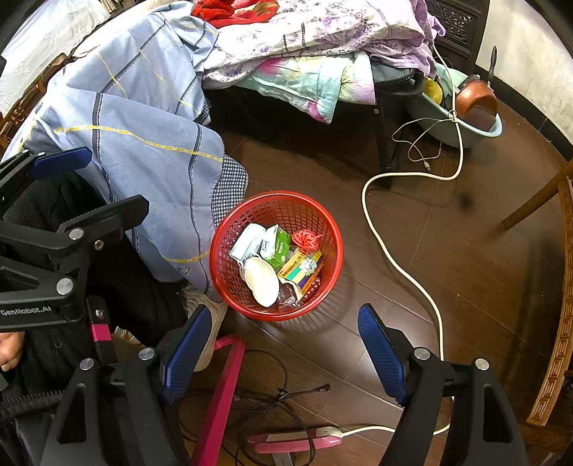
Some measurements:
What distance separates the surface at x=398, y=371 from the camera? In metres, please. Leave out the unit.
0.062
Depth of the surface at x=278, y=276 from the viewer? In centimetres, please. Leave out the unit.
40.0
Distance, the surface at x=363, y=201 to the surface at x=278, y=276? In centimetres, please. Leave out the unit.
29.3
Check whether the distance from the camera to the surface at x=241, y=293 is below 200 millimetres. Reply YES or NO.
NO
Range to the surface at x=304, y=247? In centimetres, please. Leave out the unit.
39.7
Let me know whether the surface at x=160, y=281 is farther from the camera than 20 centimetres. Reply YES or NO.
YES
